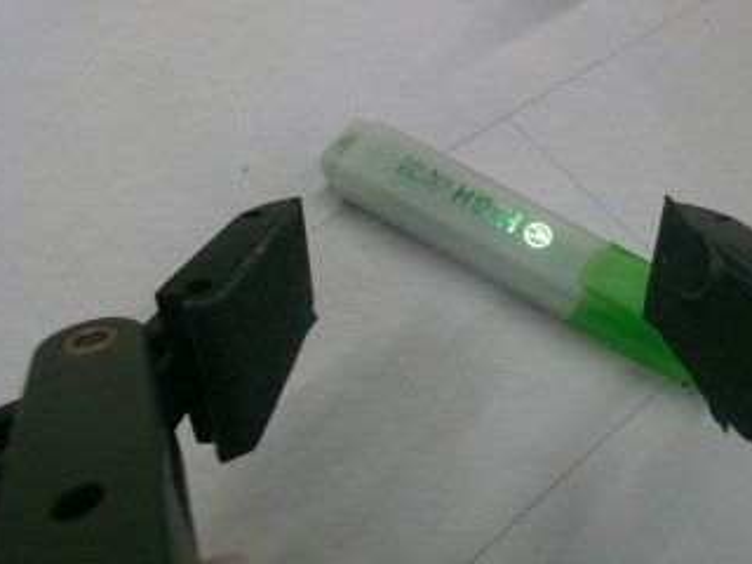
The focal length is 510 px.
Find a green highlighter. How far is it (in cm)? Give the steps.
Location: (492, 229)
Endpoints: (498, 284), (540, 208)
Span in pixels = √((540 − 498)² + (284 − 208)²) = 87 px
Real span ≈ 2.4 cm
Distance = focal length × real span / span in pixels = 510 × 2.4 / 87 = 14.1 cm
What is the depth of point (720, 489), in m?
0.124
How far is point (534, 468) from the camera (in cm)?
12.5
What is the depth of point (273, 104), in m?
0.174
